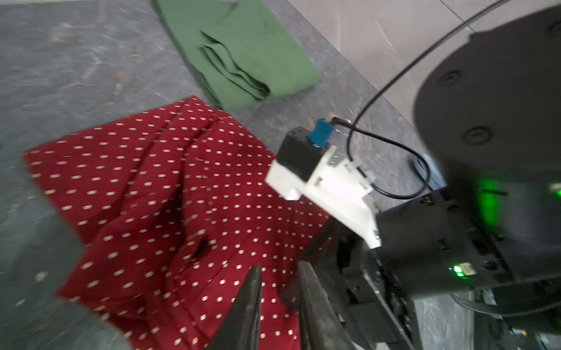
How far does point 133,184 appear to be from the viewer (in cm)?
18.3

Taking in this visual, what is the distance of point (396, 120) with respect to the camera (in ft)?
1.572

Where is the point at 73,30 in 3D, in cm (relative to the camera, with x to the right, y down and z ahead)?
(-27.0, -16.8, 25.6)

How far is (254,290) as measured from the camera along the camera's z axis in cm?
8.1

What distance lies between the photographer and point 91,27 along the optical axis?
267 millimetres

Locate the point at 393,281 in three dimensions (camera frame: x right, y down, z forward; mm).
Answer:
(70, 66, 121)

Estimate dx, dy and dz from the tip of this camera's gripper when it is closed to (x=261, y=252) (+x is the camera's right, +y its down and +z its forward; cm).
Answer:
(-1.8, 2.9, 10.2)

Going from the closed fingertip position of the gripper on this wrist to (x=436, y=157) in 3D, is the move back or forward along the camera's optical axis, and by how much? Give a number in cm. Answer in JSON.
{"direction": "back", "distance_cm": 3.5}

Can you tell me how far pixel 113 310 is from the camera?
0.473ft

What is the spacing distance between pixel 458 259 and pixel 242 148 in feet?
0.681

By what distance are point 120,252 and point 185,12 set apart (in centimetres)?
37.3

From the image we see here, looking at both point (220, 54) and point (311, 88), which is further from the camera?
point (311, 88)

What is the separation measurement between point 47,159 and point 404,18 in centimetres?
64.2

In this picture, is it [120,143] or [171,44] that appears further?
[171,44]

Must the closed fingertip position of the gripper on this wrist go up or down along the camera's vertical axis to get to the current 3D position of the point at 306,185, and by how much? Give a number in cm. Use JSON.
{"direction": "up", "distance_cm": 3.8}

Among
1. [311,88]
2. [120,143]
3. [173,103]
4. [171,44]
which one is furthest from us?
[311,88]

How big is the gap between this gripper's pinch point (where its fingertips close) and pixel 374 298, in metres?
0.057

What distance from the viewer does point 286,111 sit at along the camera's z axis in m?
0.341

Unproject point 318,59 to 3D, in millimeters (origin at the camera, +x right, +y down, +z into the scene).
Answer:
(92, -240, 463)

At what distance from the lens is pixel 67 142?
182mm

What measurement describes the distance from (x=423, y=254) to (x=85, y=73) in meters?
0.374

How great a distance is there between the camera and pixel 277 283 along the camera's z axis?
0.187 meters

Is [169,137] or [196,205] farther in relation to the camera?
[169,137]

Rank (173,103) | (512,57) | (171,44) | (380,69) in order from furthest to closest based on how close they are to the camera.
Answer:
1. (380,69)
2. (171,44)
3. (173,103)
4. (512,57)

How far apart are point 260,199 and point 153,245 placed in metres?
0.106

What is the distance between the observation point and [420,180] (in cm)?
40.8

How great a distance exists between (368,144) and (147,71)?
387 millimetres
